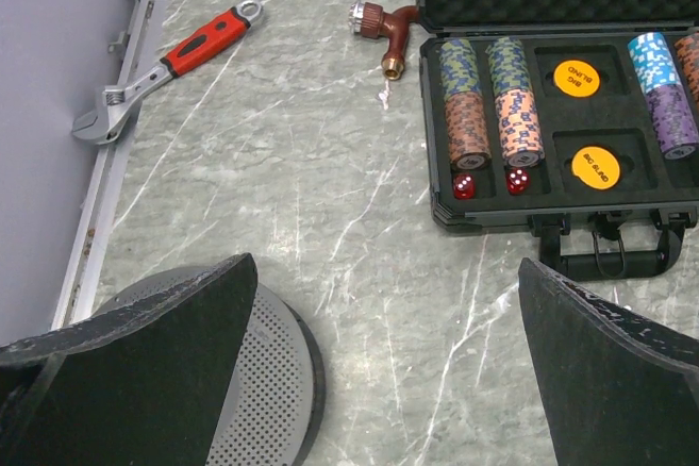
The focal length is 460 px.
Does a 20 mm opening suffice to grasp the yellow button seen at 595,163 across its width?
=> No
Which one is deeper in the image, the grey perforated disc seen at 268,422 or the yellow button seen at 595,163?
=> The more distant is the yellow button.
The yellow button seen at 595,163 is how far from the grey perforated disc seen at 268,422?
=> Straight line: 37.7 cm.
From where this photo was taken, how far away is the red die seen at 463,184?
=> 43.7 cm or so.
